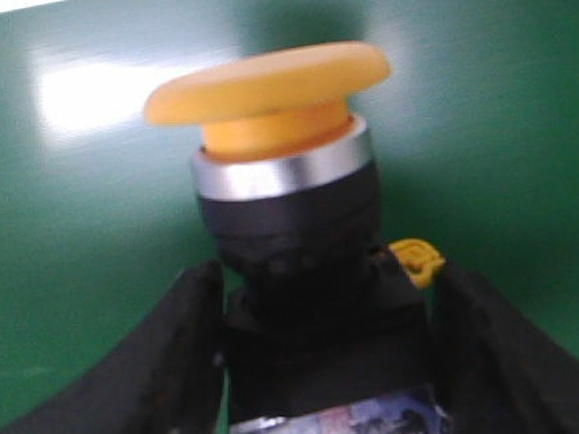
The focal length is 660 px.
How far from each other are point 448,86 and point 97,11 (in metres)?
0.106

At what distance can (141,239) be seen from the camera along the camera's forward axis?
0.209 metres

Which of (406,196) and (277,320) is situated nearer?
(277,320)

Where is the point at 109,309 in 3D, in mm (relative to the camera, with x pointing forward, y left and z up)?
(214, 56, -29)

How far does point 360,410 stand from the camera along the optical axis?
114mm

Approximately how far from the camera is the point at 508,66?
192 millimetres

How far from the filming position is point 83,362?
218 mm

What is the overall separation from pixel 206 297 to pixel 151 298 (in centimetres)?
10.6

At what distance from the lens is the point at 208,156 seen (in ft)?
0.360

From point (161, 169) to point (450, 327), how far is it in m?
0.117

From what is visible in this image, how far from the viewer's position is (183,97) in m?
0.100

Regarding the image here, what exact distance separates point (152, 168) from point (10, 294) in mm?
60

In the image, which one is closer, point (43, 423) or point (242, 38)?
point (43, 423)

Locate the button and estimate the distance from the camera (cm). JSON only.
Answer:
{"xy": [285, 235], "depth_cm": 10.5}

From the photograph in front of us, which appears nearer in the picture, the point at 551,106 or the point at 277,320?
the point at 277,320

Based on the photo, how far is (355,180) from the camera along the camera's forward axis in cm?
10.7

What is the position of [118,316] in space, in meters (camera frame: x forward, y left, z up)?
(0.215, 0.053, -0.031)

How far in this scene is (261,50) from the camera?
0.194 metres
